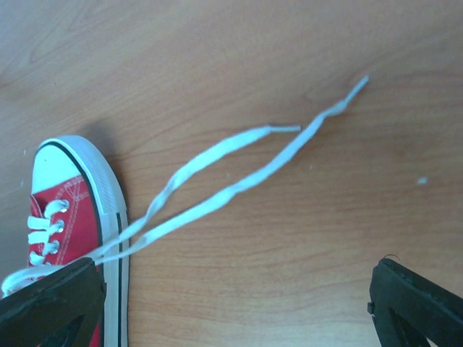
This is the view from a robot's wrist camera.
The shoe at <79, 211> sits eighteen centimetres from the gripper's fingertips.
